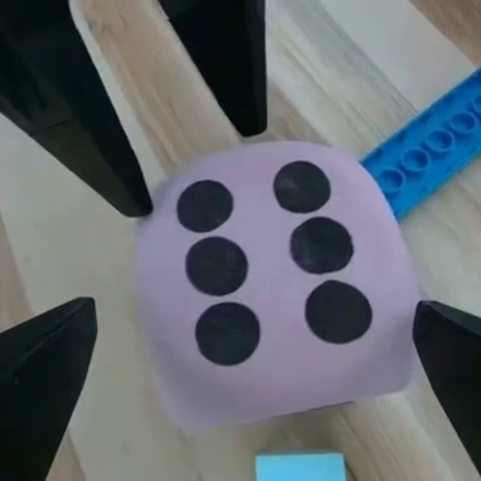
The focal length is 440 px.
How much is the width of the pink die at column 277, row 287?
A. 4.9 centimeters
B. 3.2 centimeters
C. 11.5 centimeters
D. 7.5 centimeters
D
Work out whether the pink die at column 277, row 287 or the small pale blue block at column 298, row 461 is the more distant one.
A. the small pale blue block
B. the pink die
A
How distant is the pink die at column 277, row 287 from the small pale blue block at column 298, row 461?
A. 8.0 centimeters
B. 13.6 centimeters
A
